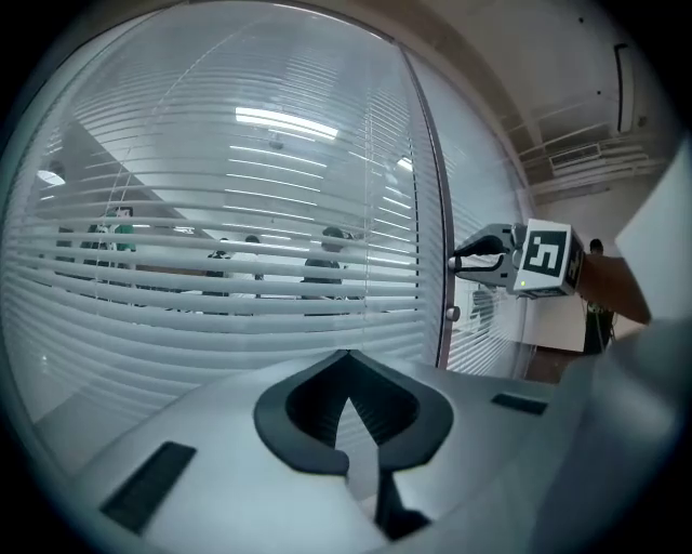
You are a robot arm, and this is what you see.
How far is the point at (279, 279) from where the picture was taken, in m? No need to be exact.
0.18 metres

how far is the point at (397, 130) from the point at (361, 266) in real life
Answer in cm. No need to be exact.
31 centimetres

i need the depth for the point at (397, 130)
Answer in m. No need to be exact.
0.27 metres

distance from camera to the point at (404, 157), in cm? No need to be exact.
28 centimetres

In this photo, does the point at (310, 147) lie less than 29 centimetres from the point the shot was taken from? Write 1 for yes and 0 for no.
1

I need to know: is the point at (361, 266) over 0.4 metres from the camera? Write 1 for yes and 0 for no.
0

